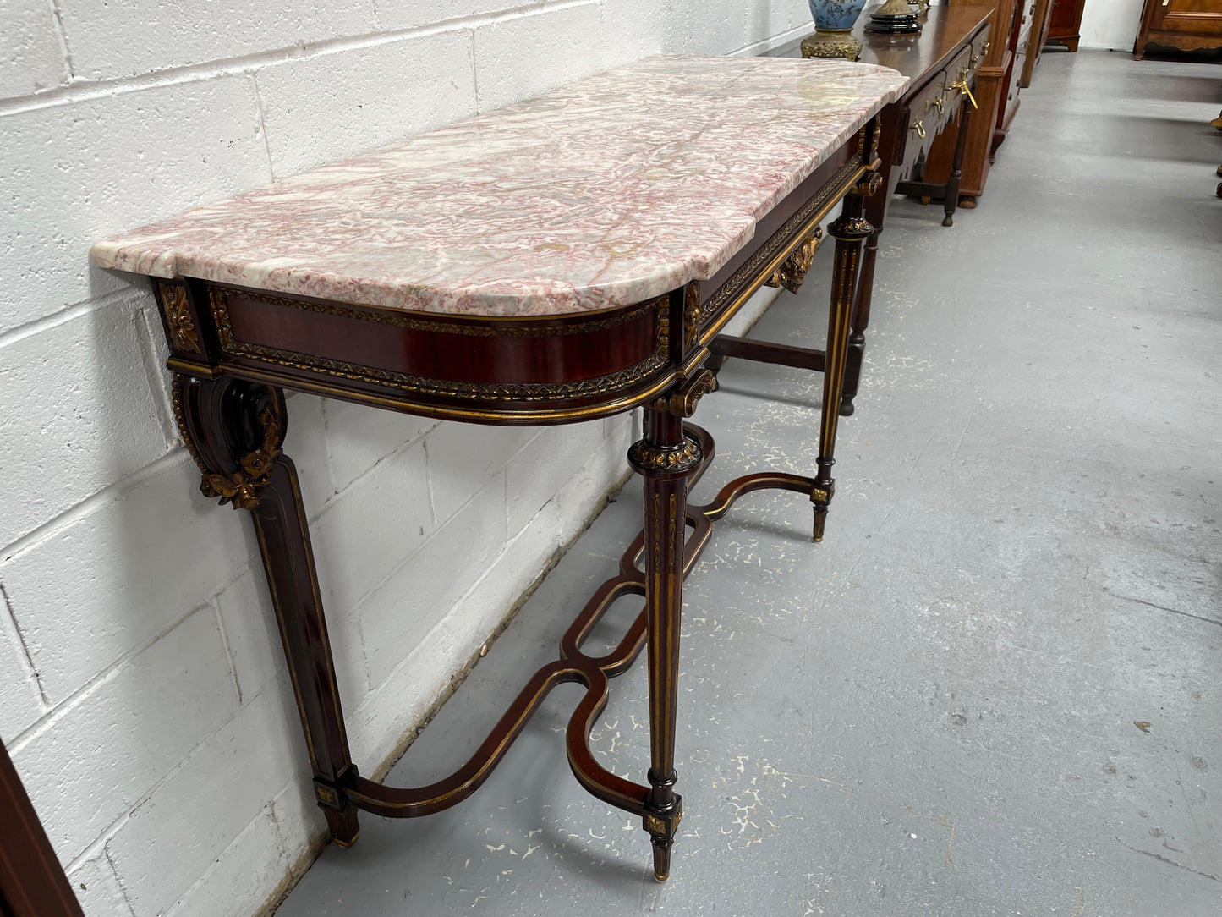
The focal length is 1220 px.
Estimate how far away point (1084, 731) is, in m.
2.17
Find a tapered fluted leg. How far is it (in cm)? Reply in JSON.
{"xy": [665, 612], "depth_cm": 166.5}
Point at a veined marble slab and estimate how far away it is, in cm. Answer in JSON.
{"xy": [539, 195], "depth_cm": 152.3}
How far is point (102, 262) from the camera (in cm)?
138.4
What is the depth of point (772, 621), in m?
2.46
